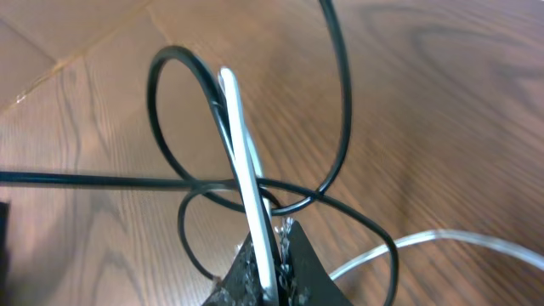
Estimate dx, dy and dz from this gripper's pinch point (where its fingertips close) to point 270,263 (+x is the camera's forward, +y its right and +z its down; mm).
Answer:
(-24, 1, -6)

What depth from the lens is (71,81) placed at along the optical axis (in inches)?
24.64

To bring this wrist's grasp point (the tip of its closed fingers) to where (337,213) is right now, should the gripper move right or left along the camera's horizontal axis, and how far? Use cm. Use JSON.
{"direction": "right", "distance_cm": 6.4}

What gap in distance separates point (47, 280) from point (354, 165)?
404 millimetres

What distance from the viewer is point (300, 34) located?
41.2 cm

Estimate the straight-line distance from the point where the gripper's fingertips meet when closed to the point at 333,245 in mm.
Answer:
168

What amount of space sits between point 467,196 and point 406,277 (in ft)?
0.275

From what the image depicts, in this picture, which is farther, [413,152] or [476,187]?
[413,152]

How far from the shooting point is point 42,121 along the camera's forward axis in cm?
57.8

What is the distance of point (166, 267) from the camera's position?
0.295 m

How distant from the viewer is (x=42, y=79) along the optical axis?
2.249 feet

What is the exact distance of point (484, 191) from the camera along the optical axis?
0.224 meters

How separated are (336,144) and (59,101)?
61.9 centimetres

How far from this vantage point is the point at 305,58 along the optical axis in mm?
381

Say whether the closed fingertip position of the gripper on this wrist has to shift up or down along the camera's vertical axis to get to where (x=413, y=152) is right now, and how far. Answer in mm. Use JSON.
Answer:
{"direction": "up", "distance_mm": 34}

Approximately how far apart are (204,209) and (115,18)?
619 millimetres

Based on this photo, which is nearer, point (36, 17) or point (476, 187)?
point (476, 187)

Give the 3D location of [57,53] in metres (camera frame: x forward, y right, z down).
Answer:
(0.670, -0.520, -0.242)

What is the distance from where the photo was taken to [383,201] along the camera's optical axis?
24.8cm

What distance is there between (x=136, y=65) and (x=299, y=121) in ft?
1.310

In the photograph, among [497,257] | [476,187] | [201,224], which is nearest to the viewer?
[497,257]

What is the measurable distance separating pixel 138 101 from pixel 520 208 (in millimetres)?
516

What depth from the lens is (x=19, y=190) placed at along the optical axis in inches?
18.67

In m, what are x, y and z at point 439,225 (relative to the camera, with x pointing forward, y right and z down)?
(0.223, 0.138, 0.060)

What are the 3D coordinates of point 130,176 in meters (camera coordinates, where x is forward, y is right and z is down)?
(0.389, -0.197, 0.035)

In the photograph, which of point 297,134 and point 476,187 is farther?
point 297,134

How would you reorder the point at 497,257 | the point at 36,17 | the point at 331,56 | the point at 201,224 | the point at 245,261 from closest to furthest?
the point at 245,261 → the point at 497,257 → the point at 201,224 → the point at 331,56 → the point at 36,17
